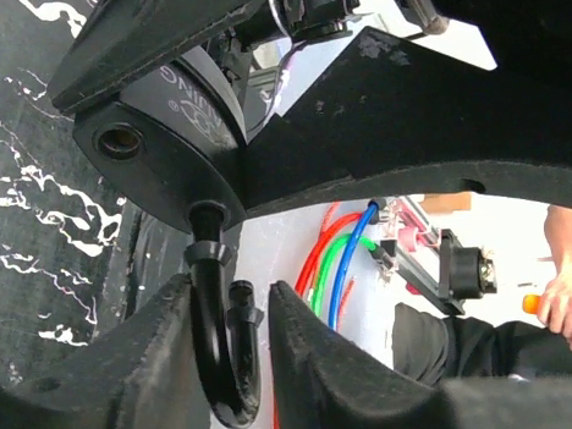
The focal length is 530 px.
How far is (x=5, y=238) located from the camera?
1.031ft

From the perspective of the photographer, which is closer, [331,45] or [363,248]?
[331,45]

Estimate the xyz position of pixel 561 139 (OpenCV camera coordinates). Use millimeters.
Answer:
(55, -15, 110)

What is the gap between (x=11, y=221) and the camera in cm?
31.8

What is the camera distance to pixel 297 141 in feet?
0.509

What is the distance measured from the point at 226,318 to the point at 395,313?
839 mm

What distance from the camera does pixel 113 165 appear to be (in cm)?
13.0

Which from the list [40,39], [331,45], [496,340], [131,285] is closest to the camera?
[40,39]

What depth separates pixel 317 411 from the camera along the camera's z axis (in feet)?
0.192

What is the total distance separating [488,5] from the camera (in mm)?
112

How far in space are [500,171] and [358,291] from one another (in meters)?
0.685

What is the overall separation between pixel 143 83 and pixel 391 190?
0.068 meters

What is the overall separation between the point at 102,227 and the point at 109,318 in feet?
0.222

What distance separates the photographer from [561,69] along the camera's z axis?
0.365ft

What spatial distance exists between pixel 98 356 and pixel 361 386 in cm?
4.3

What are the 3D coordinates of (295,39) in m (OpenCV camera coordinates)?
(0.008, -0.165, 0.505)

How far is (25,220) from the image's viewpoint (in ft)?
1.072

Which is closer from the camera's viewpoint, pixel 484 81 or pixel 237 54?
pixel 484 81

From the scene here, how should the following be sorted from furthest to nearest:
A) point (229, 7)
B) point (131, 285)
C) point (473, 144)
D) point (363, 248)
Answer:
point (363, 248) > point (131, 285) > point (473, 144) > point (229, 7)

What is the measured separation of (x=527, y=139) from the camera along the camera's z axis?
11.4cm

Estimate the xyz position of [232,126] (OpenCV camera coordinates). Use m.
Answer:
(-0.016, -0.027, 0.161)

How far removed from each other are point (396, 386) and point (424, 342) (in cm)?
102.7
